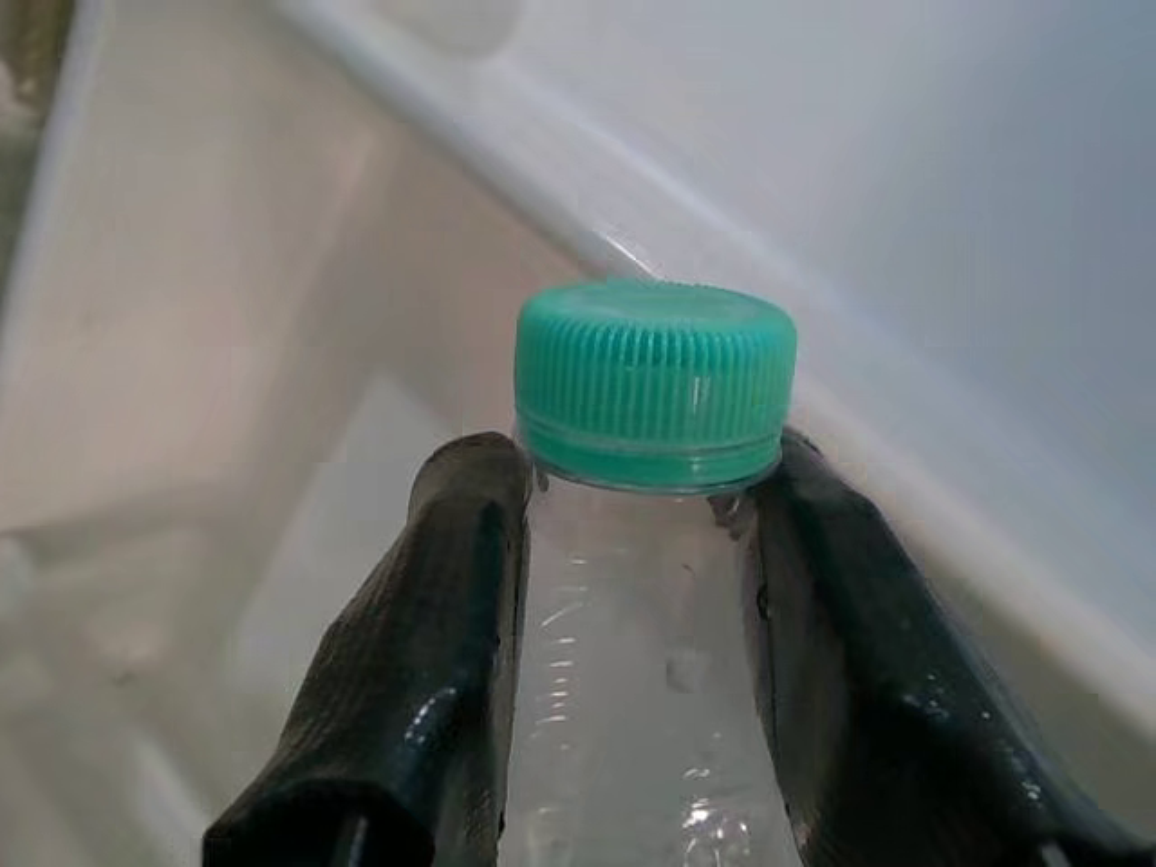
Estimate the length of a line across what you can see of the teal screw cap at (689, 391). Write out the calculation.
Physical size ≈ 3.0 cm
Opposite edges: (514, 376), (789, 400)
Size in the image = √((789 - 514)² + (400 - 376)²) = 276 px
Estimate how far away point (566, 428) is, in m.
0.076
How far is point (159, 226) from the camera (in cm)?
22.4
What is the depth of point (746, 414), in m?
0.074
